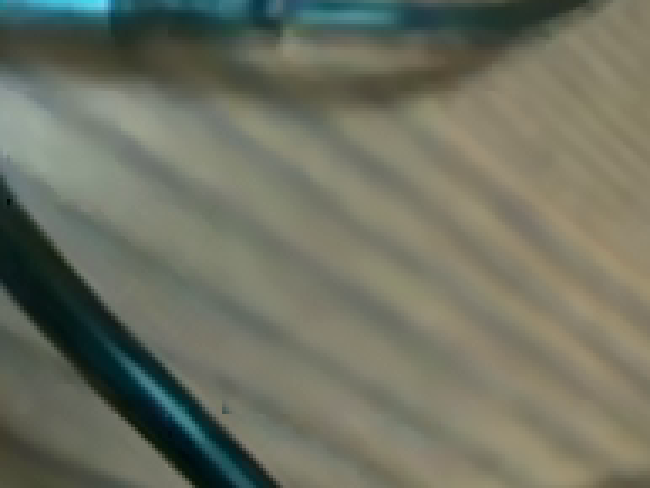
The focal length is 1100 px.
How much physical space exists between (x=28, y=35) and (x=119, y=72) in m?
0.01

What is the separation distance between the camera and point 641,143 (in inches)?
6.57

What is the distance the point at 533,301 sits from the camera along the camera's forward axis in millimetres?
155

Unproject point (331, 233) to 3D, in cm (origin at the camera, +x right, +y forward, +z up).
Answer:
(0.1, 13.9, 0.1)

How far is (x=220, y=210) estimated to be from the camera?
0.431 ft

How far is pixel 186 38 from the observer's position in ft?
0.43

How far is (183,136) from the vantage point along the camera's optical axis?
12.9cm

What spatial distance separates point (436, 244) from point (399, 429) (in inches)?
0.99

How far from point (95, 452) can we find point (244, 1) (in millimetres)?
52

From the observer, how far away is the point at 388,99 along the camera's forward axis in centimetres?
14.4

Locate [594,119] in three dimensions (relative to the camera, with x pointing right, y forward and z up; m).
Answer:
(0.040, 0.162, 0.018)

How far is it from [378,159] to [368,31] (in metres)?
0.02

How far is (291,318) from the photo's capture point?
0.14 metres

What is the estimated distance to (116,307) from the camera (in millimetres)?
124

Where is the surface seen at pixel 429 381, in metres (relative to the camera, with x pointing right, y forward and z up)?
(0.014, 0.146, -0.019)

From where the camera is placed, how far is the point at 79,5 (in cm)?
11.9

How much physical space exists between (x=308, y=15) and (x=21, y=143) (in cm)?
3.9
